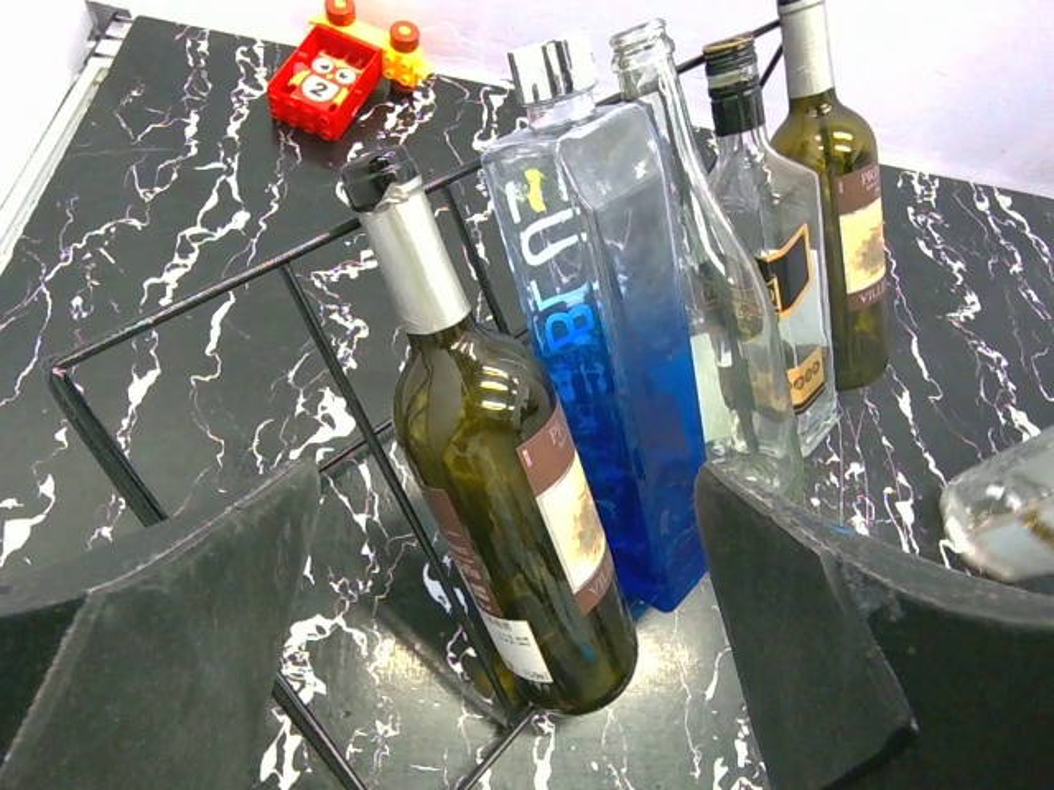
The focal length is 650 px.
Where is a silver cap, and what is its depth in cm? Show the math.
Pixel: (550, 69)
Edge pixels: (515, 79), (593, 59)
Apparent size = √((593 − 515)² + (79 − 59)²) = 81 px
Physical size ≈ 3.2 cm
Distance = focal length × physical size ÷ apparent size = 650 × 3.2 ÷ 81 = 25.7 cm
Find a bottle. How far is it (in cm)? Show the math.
Pixel: (481, 427)
Edge pixels: (411, 464), (558, 397)
Apparent size = √((558 − 411)² + (464 − 397)²) = 162 px
Physical size ≈ 6.9 cm
Distance = focal length × physical size ÷ apparent size = 650 × 6.9 ÷ 162 = 27.7 cm
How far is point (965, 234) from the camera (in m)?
0.723
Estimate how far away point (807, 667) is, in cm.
9.4
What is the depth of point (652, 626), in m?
0.413
